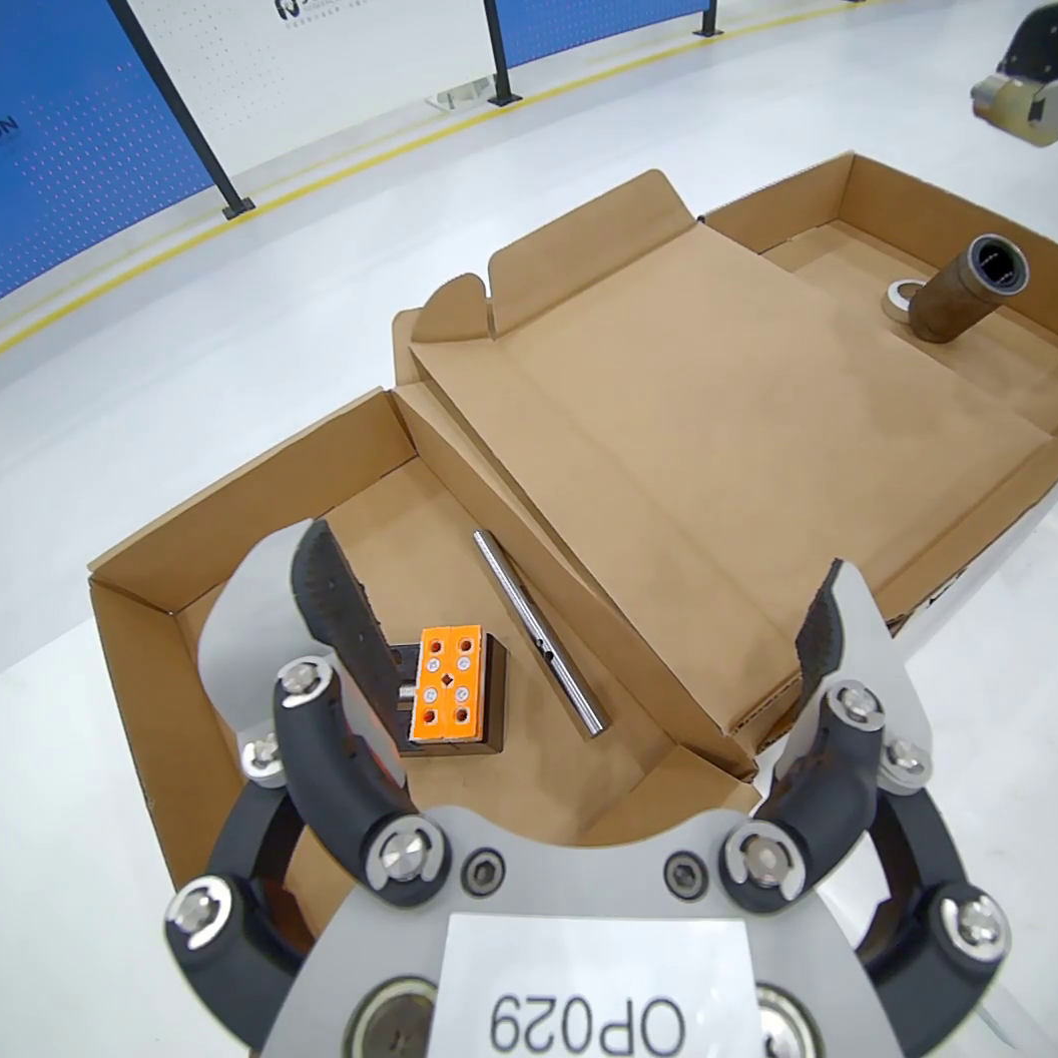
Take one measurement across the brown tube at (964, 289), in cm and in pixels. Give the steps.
Real span ~ 4.9 cm
Endpoints: (944, 267), (987, 315)
Span in the image = sqrt((987 - 944)**2 + (315 - 267)**2) = 64 px
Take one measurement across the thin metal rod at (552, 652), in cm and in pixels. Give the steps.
Real span ~ 15.2 cm
Endpoints: (477, 530), (603, 734)
Span in the image = sqrt((603 - 477)**2 + (734 - 530)**2) = 240 px
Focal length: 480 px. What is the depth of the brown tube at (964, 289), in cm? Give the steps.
Depth = focal length * real span / span in the image = 480 * 4.9 / 64 = 36.8 cm
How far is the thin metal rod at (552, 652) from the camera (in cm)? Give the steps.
Depth = focal length * real span / span in the image = 480 * 15.2 / 240 = 30.4 cm
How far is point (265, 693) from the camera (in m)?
0.086
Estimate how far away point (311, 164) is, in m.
2.317
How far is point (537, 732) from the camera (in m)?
0.268
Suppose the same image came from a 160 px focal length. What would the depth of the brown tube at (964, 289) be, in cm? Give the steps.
Depth = focal length * real span / span in the image = 160 * 4.9 / 64 = 12.2 cm
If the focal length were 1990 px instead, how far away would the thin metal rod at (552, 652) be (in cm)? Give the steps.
Depth = focal length * real span / span in the image = 1990 * 15.2 / 240 = 126.0 cm
